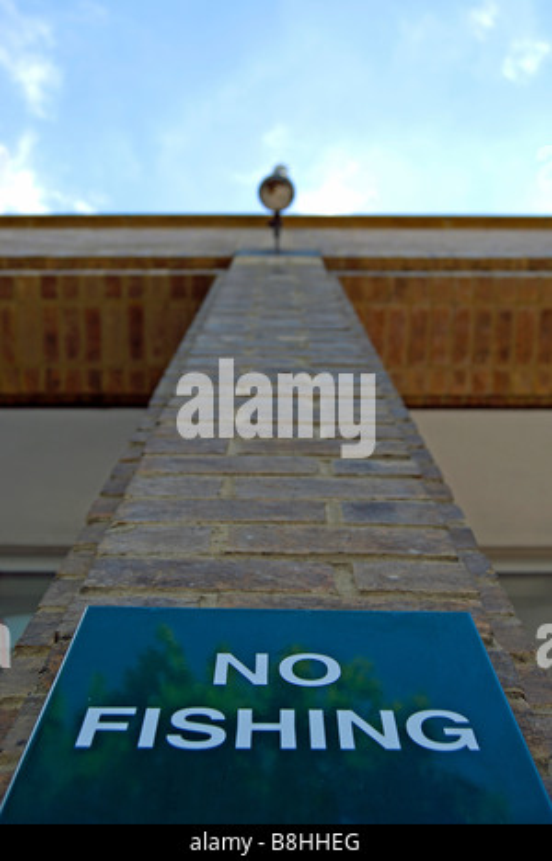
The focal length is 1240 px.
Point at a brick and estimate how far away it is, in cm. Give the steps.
Location: (210, 574)
Opposite edges: (91, 573), (332, 576)
Span in the image = sqrt((332 - 91)**2 + (576 - 573)**2) = 241 px
Actual span ~ 21.5 cm
Distance = focal length * actual span / span in the image = 1240 * 21.5 / 241 = 110.6 cm
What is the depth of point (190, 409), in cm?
139.1
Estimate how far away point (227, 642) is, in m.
1.000
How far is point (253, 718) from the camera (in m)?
0.936
